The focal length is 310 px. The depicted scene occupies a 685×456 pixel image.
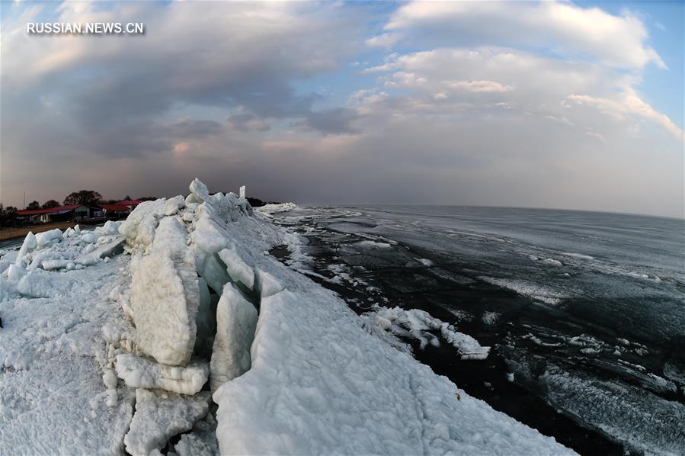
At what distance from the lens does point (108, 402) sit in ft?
13.3

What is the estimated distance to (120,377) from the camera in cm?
427

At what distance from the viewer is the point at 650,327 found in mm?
10055

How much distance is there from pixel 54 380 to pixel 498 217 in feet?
275

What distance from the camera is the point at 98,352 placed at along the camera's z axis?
4.75 meters

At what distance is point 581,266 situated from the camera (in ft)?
61.4

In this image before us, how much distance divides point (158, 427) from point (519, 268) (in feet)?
58.9

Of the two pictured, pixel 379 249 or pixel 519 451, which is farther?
pixel 379 249

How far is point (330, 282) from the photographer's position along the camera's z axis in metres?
12.1

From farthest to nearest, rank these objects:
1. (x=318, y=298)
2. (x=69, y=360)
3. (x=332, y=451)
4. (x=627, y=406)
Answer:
(x=318, y=298) → (x=627, y=406) → (x=69, y=360) → (x=332, y=451)

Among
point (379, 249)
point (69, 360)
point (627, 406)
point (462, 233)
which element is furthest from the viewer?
point (462, 233)

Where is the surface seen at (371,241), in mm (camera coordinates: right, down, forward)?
(2225, 1025, 23781)

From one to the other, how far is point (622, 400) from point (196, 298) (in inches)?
327

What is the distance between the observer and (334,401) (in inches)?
153

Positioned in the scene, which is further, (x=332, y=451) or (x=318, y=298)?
(x=318, y=298)

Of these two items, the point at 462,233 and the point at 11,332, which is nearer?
the point at 11,332

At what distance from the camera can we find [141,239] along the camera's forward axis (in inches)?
343

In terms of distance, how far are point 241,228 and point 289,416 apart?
15692 millimetres

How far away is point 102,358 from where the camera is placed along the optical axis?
469cm

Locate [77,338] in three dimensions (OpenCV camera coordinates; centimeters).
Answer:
(-425, 178, 496)

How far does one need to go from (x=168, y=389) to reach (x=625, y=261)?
27.9 meters

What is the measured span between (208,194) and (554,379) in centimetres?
1535

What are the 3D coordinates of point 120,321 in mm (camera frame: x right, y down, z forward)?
(-3895, 1634, 5418)
